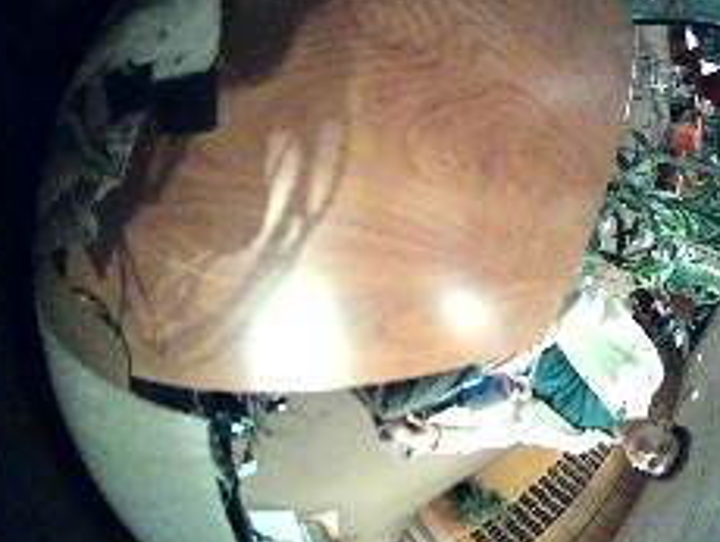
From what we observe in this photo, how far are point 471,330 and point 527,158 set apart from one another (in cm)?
17.1

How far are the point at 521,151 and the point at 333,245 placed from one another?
0.161m

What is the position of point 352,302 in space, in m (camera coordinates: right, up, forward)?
(-0.006, -0.021, 0.161)

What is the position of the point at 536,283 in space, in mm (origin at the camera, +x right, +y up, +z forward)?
(196, -18, 214)

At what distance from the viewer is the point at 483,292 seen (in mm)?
192

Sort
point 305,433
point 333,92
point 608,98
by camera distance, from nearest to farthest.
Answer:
point 333,92 → point 608,98 → point 305,433

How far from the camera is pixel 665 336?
84.31 inches

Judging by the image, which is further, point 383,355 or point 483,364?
point 483,364

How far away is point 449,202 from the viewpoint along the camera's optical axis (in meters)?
0.148

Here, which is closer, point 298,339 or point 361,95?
point 361,95

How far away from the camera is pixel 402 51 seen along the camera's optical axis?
101mm

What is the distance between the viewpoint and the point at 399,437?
0.575 metres

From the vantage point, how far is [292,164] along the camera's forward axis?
119 millimetres

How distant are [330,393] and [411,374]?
120.7cm

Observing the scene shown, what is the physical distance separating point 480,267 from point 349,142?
141 millimetres

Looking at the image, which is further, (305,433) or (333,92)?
(305,433)

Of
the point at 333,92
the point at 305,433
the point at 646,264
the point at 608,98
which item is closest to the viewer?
the point at 333,92

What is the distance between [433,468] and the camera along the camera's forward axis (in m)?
2.216

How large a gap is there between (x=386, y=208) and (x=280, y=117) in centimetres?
7.7

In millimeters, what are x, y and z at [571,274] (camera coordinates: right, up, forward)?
(284, -9, 234)

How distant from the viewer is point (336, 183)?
0.128m

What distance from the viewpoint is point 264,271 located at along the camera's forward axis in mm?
138

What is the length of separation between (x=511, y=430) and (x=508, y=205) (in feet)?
2.517
